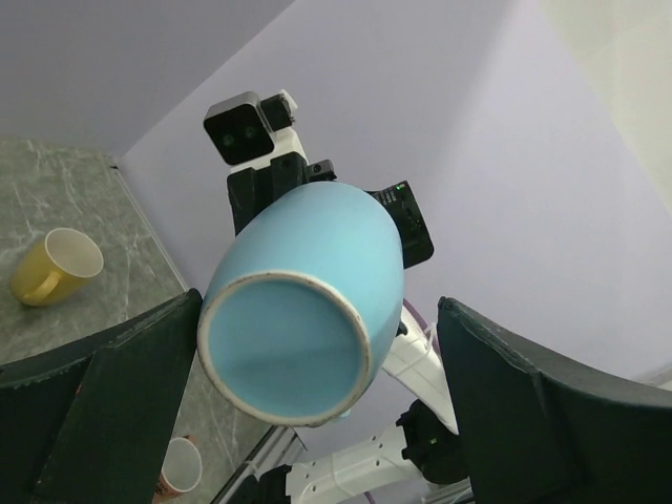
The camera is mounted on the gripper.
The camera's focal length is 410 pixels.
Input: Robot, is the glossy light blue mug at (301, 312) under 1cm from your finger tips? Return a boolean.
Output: false
